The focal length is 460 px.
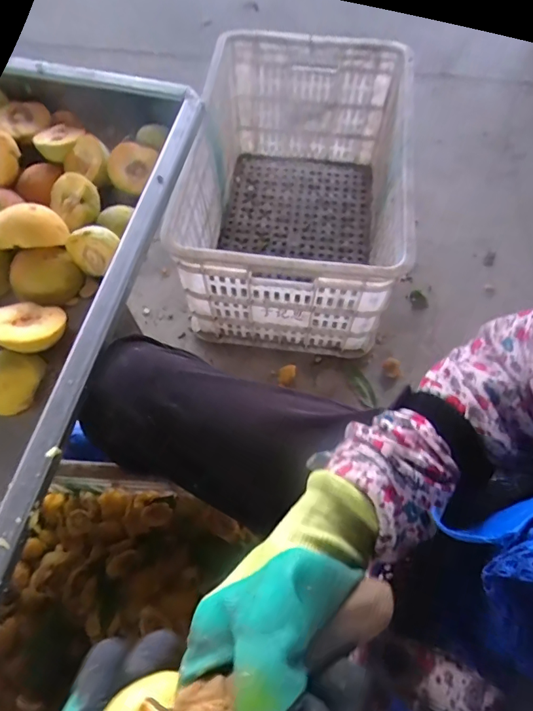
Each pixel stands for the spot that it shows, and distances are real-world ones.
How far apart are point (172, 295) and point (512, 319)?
721 mm

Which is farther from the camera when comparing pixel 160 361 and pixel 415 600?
pixel 160 361

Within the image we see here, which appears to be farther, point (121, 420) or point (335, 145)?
point (335, 145)

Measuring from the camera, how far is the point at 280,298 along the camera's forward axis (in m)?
0.723

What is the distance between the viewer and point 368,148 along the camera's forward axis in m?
1.029

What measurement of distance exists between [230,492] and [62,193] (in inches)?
13.62

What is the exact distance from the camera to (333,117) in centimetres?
99.2

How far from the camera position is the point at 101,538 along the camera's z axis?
535 millimetres

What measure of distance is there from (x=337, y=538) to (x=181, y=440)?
162 mm

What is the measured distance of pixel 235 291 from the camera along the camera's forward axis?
730 millimetres

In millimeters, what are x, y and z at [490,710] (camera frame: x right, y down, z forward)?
(116, 185, 238)

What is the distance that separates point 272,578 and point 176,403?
0.172 m

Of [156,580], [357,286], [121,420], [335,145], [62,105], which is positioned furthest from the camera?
[335,145]

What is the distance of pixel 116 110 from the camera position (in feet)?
1.729

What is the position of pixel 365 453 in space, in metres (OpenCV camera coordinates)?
(0.059, 0.058, 0.270)

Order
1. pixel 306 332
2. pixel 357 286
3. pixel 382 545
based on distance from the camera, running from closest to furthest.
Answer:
pixel 382 545 → pixel 357 286 → pixel 306 332

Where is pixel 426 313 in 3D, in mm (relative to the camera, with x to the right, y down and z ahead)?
(325, -84, 928)

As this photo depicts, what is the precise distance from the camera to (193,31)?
1.259m

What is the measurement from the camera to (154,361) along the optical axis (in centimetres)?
37.1

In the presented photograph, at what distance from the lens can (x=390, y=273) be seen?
0.618m

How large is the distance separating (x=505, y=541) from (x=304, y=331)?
0.625 metres

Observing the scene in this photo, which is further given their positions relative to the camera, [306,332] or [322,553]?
[306,332]

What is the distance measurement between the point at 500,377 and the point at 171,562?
371 mm
